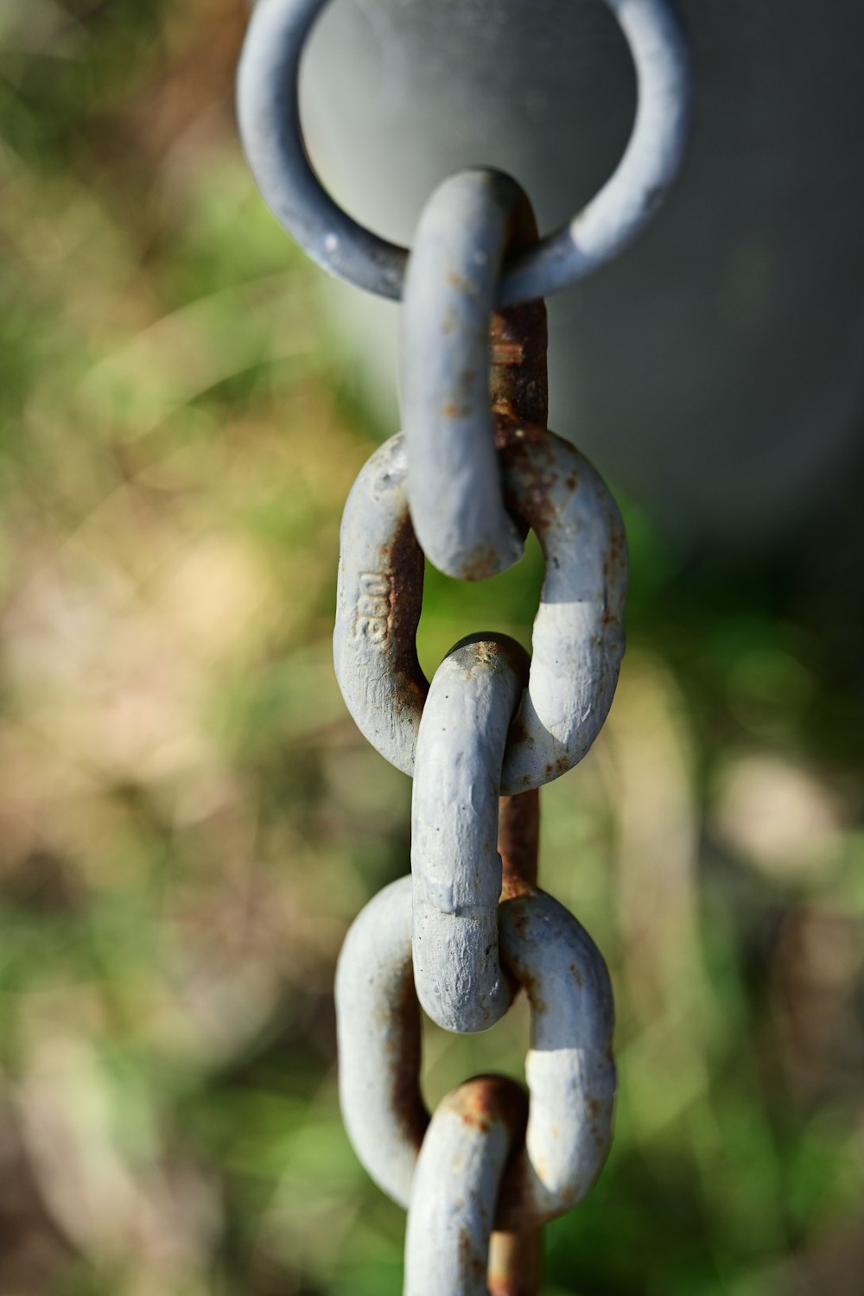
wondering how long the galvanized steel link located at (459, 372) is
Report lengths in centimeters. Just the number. 4.7
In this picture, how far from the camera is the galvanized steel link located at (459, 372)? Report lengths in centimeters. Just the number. 25.2
